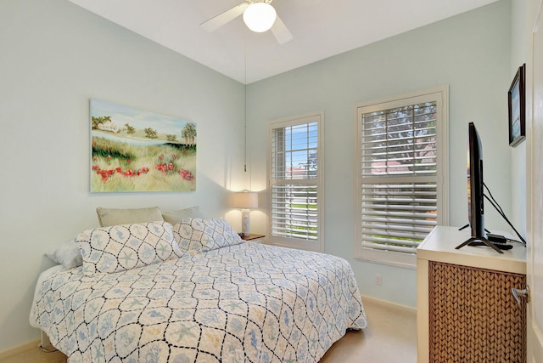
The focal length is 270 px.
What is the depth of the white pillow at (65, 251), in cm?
208.8
